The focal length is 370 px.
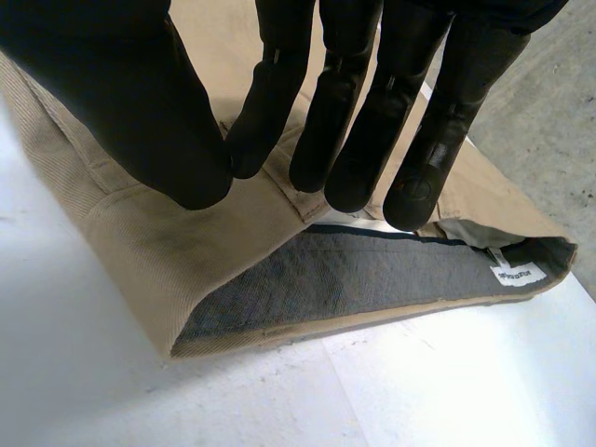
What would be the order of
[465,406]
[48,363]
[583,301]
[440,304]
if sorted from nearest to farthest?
[48,363]
[465,406]
[440,304]
[583,301]

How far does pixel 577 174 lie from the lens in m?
0.518

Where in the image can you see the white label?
[518,274]

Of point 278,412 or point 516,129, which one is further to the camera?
point 516,129

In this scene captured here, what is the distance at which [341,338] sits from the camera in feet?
0.483

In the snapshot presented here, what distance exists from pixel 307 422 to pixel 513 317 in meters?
0.221

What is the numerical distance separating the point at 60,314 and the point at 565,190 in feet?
2.075

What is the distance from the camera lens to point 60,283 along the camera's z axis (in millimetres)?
95

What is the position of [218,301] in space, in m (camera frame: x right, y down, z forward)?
(-0.025, 0.027, 0.121)

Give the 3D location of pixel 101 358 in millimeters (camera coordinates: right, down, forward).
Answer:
(-49, 35, 92)

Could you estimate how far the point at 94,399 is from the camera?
0.282 ft

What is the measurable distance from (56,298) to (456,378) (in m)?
0.176

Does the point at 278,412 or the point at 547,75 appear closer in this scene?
the point at 278,412

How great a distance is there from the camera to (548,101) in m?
0.542

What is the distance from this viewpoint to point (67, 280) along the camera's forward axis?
0.317 ft

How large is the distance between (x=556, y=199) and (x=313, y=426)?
57.4cm

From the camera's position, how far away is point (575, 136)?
1.705ft

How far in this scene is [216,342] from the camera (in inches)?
4.39
